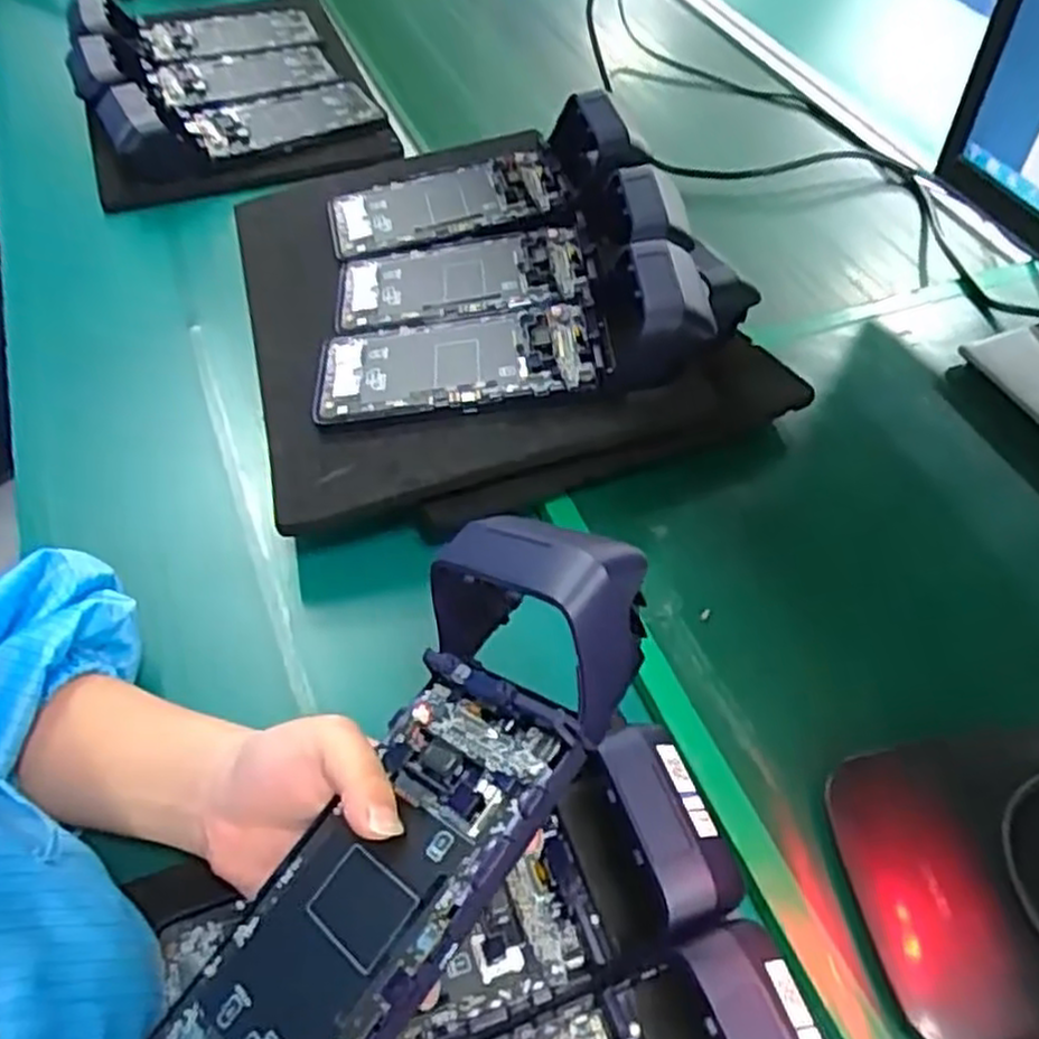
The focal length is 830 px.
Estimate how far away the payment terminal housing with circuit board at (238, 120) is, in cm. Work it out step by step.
Opposite edges: (102, 122), (383, 119)
True size ≈ 22.6 cm
Size in pixels = sqrt((383 - 102)^2 + (122 - 119)^2) = 281 px
Depth = focal length * true size / size in pixels = 830 * 22.6 / 281 = 66.8 cm
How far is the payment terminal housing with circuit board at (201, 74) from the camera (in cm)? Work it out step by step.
Opposite edges: (67, 65), (337, 77)
True size ≈ 22.7 cm
Size in pixels = sqrt((337 - 67)^2 + (77 - 65)^2) = 270 px
Depth = focal length * true size / size in pixels = 830 * 22.7 / 270 = 69.8 cm
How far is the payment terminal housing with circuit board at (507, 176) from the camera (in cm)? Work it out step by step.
Opposite edges: (335, 254), (628, 129)
True size ≈ 21.9 cm
Size in pixels = sqrt((628 - 335)^2 + (254 - 129)^2) = 319 px
Depth = focal length * true size / size in pixels = 830 * 21.9 / 319 = 57.0 cm
